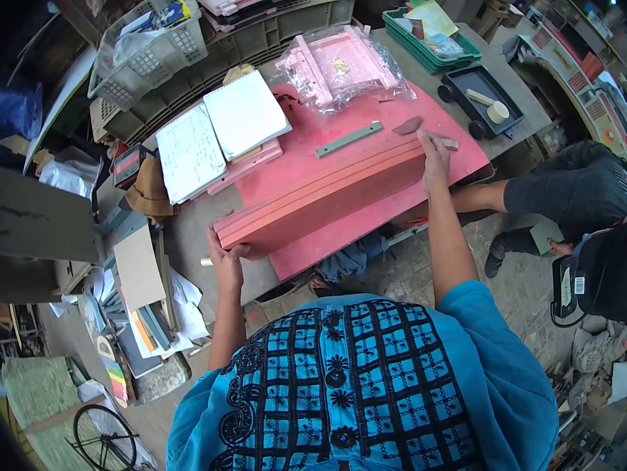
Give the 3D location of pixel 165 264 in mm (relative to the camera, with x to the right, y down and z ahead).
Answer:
(-380, 71, 530)

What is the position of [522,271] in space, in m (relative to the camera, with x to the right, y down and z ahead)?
(1.378, 0.234, 1.135)

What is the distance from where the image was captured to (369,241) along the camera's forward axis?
751mm

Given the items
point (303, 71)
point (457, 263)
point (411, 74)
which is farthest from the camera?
point (411, 74)

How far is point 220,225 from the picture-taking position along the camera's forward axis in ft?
1.284

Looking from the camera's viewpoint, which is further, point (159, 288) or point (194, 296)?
point (194, 296)

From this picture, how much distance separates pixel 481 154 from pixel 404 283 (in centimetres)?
82.7

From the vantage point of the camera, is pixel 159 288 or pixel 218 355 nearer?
pixel 218 355

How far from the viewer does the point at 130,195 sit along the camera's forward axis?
18.77 inches

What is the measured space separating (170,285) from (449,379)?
0.602 m

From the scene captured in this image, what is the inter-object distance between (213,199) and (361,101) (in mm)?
452

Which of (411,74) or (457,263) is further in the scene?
(411,74)

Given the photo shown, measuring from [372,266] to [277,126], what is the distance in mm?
902

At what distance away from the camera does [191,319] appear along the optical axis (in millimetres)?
523

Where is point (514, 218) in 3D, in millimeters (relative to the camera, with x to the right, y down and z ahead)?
(1300, -120, 1158)

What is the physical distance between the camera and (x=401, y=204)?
20.51 inches

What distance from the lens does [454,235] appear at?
1.110 ft

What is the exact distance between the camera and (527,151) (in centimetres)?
112.3

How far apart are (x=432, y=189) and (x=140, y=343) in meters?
0.811

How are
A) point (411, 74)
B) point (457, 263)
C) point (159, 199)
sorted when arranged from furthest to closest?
point (411, 74)
point (159, 199)
point (457, 263)

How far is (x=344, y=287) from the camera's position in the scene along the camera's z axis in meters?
1.182

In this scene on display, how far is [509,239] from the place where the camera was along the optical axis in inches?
40.19

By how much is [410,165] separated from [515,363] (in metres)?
0.421
